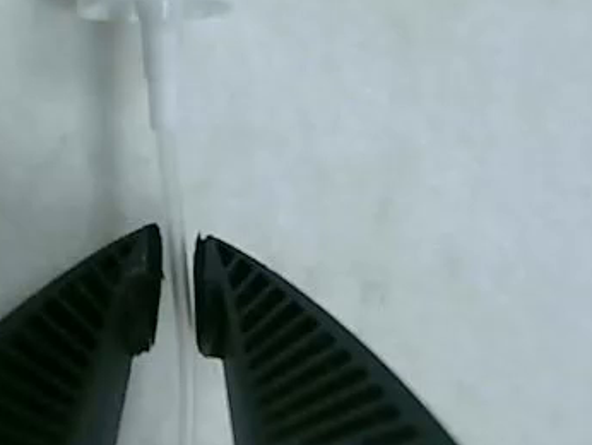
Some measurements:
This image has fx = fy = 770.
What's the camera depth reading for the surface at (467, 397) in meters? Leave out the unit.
0.163

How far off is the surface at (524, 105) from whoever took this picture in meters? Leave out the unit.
0.159

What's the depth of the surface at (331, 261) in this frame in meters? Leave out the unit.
0.149

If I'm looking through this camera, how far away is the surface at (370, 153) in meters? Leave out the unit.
0.149

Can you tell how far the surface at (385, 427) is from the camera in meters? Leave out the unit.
0.097

